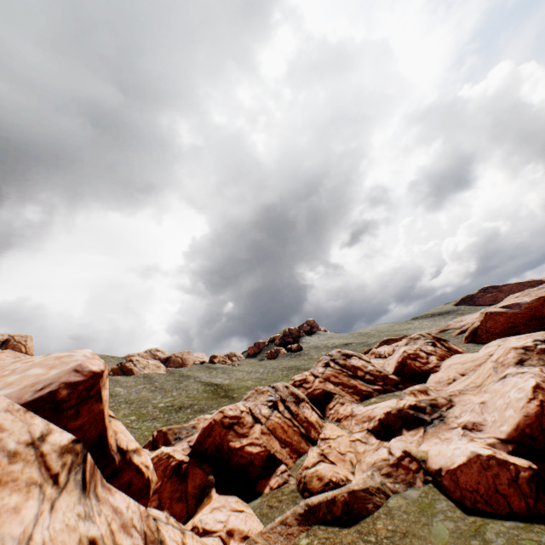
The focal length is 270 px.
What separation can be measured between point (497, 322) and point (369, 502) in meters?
47.7

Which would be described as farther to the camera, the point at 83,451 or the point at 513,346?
the point at 513,346

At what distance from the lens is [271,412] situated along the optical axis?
98.0 ft

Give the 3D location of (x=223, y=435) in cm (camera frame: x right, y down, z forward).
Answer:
(-480, 1597, 2669)

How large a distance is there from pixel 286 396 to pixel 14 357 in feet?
89.1

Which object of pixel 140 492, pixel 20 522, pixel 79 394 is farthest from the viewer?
pixel 140 492

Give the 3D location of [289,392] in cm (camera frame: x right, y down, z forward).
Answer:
(215, 1559, 3525)

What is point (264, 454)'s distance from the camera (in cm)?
2527

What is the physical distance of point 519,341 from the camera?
1052 inches

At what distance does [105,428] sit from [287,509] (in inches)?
645

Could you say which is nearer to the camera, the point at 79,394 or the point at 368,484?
the point at 79,394

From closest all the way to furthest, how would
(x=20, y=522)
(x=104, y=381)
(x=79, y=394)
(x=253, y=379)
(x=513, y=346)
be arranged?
1. (x=20, y=522)
2. (x=79, y=394)
3. (x=104, y=381)
4. (x=513, y=346)
5. (x=253, y=379)

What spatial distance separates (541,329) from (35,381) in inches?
2708

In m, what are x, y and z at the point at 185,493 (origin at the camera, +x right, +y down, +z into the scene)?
(-7.30, 18.47, 22.78)

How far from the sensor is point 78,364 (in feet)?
37.4

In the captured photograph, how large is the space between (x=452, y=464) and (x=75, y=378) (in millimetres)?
23033

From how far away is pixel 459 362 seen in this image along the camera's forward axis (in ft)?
124

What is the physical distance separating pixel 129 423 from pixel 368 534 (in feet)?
144

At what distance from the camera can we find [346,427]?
31.5m

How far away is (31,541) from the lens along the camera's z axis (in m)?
5.37

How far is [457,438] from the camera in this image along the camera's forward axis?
21000 millimetres

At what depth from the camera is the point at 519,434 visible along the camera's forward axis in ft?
58.5

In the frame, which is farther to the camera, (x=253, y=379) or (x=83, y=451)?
(x=253, y=379)
